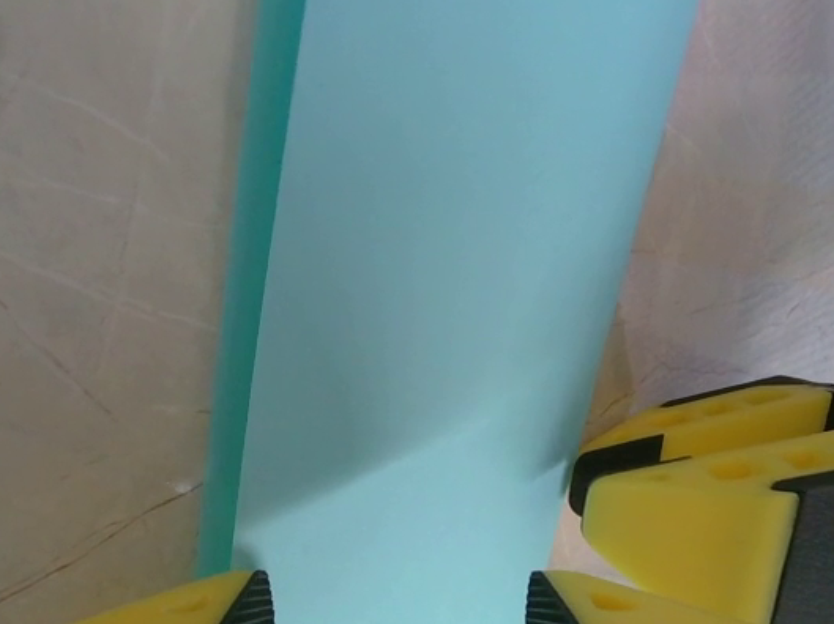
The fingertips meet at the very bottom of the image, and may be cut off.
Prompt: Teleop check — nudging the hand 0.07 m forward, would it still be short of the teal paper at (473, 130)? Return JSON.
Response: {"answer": false}

